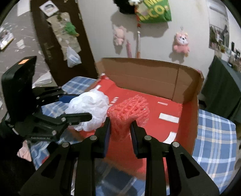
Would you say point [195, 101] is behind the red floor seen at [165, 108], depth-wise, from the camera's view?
nope
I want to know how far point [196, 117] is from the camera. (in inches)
6.3 inches
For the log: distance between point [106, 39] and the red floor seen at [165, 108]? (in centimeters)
131.6 centimeters
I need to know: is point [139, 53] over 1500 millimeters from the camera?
nope
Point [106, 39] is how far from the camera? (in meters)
1.193 meters
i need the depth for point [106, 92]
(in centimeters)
36.8 centimeters
